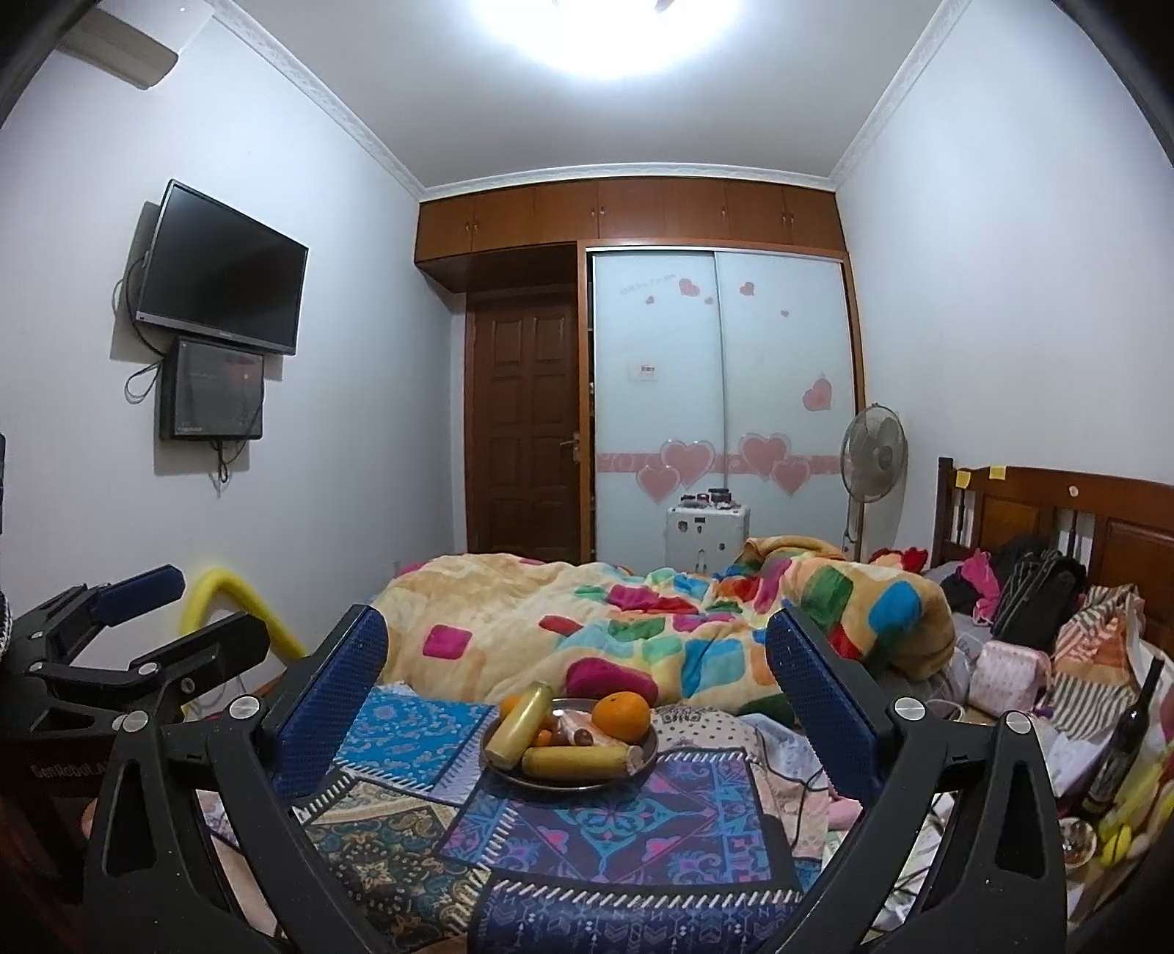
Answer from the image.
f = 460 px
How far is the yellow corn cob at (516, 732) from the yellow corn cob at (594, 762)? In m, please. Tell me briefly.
My estimate is 0.084 m.
